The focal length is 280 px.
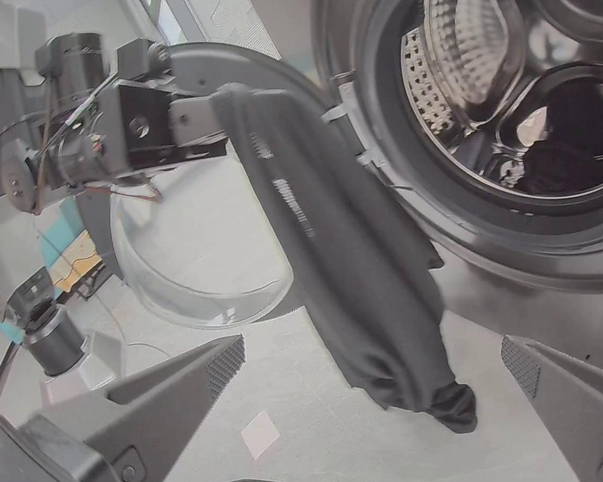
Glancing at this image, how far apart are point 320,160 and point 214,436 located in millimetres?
835

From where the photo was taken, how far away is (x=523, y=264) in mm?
285

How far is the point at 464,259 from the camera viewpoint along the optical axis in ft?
1.203

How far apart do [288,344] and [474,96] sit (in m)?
0.788

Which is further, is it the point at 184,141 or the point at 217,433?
the point at 217,433

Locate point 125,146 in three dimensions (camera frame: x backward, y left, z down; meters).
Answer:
(-0.137, 0.097, -0.047)

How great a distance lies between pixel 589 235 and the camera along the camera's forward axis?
0.584 ft

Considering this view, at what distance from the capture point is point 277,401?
67.9cm

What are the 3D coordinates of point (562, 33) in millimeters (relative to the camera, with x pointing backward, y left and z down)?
(-216, -373, -302)

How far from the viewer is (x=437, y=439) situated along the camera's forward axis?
419mm

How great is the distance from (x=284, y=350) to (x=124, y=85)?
76.5 cm

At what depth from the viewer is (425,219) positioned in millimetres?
392

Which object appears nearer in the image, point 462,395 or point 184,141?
point 184,141

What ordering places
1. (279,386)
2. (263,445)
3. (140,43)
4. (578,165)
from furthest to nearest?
(279,386), (263,445), (578,165), (140,43)

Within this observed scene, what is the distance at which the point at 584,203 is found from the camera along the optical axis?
0.685 feet

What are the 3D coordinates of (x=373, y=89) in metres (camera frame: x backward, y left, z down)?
(-0.280, -0.078, -0.173)

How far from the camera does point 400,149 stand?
1.083 feet

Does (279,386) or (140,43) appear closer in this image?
(140,43)

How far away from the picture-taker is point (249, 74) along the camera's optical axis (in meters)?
0.293

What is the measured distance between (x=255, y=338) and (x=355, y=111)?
2.491 ft

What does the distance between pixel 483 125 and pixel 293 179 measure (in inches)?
21.20

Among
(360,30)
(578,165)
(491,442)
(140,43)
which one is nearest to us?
(140,43)
